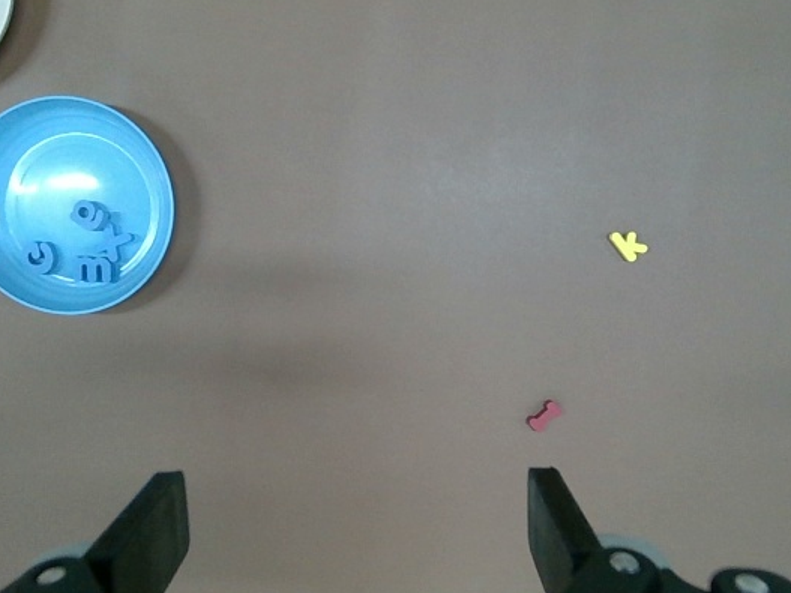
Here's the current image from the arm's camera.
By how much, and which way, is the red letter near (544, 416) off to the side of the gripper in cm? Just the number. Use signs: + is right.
15.8
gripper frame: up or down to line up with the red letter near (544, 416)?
down
